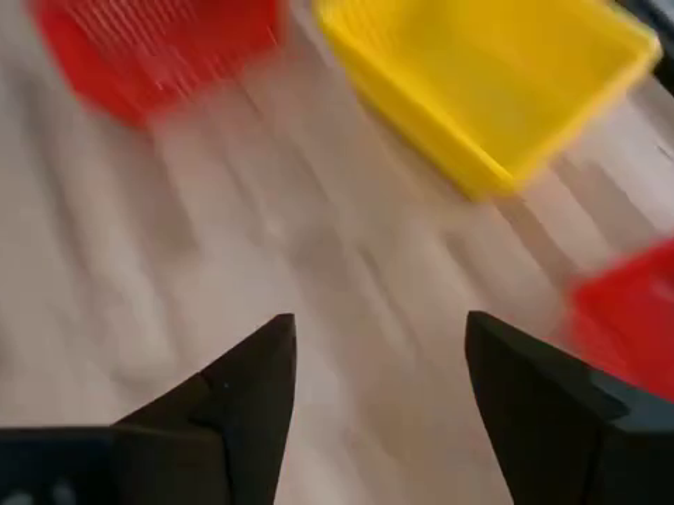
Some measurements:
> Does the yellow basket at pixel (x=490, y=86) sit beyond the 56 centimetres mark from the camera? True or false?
False.
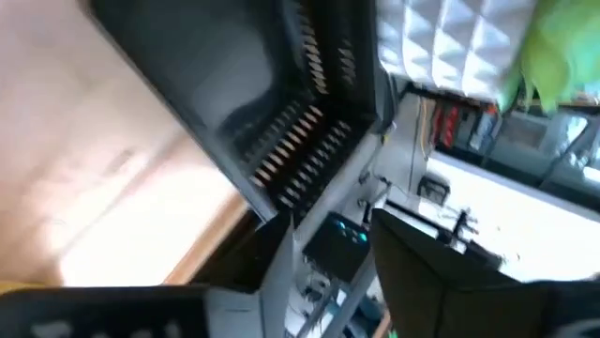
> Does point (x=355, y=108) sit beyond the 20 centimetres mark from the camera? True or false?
True.
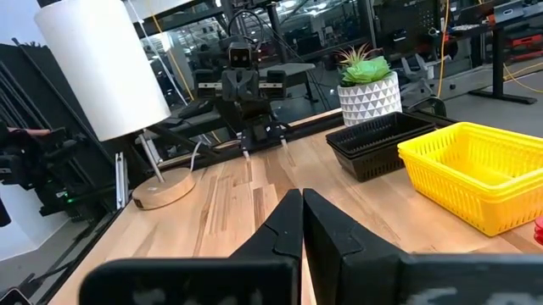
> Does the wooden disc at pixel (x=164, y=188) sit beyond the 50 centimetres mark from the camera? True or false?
True.
